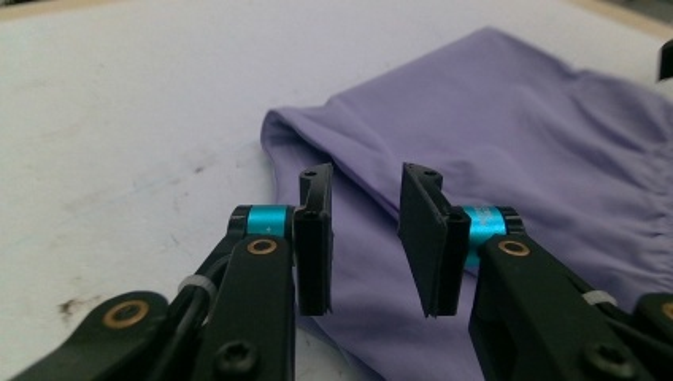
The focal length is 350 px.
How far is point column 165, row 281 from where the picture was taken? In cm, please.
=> It's roughly 13.2 centimeters from the lens.
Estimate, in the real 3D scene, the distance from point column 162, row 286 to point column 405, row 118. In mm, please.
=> The distance is about 144 millimeters.
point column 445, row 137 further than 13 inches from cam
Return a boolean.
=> false
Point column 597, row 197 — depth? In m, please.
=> I'd estimate 0.170 meters.
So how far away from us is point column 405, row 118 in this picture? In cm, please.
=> It's roughly 19.3 centimeters from the lens.
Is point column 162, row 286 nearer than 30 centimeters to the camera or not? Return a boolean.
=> true
